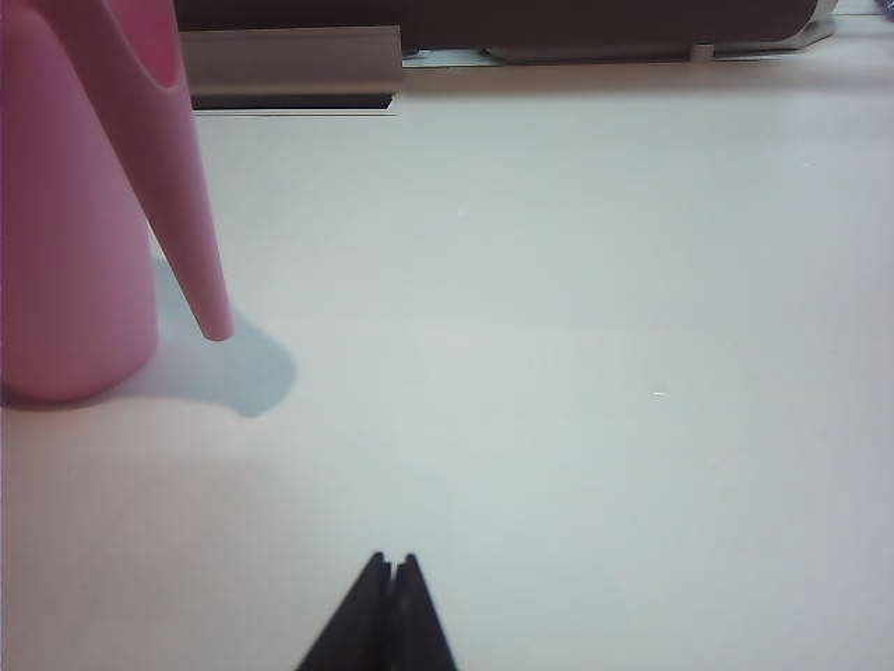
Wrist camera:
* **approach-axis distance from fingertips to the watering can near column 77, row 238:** 6.9 in
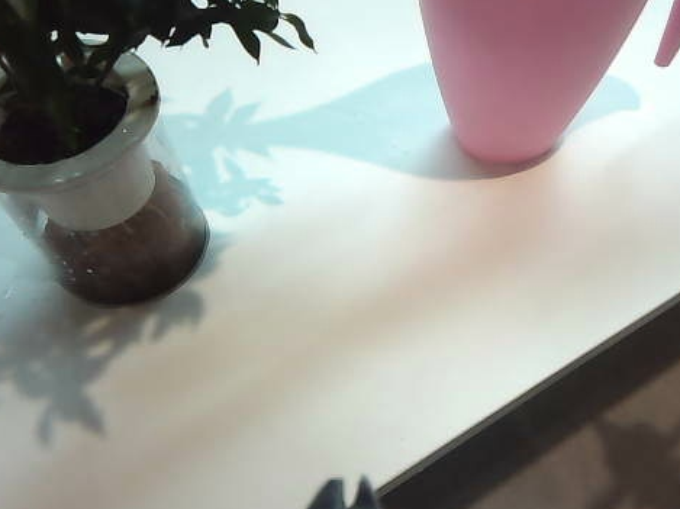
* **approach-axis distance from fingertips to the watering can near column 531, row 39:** 12.7 in
